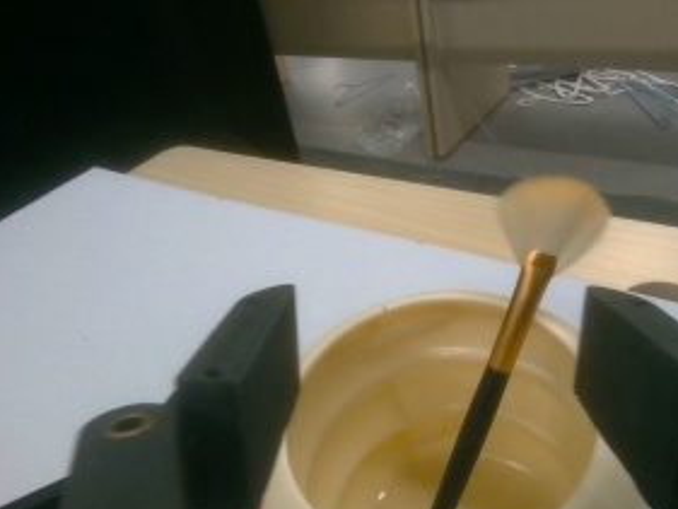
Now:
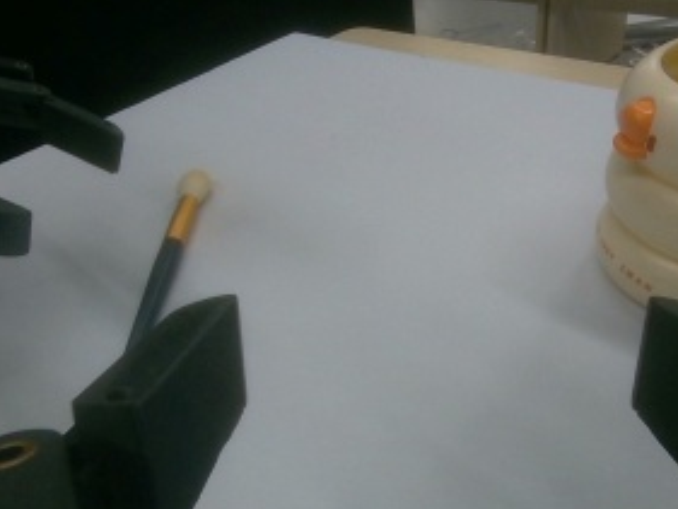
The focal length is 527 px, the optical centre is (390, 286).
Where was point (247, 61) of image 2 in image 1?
[26, 214]
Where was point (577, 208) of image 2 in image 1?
hidden
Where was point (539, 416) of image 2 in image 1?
out of view
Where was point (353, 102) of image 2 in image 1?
[125, 277]
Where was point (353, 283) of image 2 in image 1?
out of view
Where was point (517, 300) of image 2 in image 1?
out of view
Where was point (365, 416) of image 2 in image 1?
out of view
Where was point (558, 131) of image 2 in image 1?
[344, 316]
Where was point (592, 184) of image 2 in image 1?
hidden
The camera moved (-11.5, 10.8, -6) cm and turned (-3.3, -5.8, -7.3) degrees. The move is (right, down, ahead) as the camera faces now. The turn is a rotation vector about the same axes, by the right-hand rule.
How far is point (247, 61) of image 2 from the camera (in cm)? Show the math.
Match in image 1: (26, 214)
Lens distortion: small
With the camera's turn undone = (26, 214) rotated by (3.3, 5.8, 7.3) degrees = (109, 148)
Disparity in x = 109 - 247 = -138 px
Pixels from centre = 109 - 390 = -281 px
Depth = (focal length · move right - pixels from centre · move ahead) / disparity = (527 · (-11.5) - (-281) · (-6)) / (-138) = (-6060.5 - 1686) / (-138) = -7746.5 / (-138) = 56.1 cm
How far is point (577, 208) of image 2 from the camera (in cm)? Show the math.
Match in image 1: hidden, so can't triangulate
Depth ≈ 30.2 cm
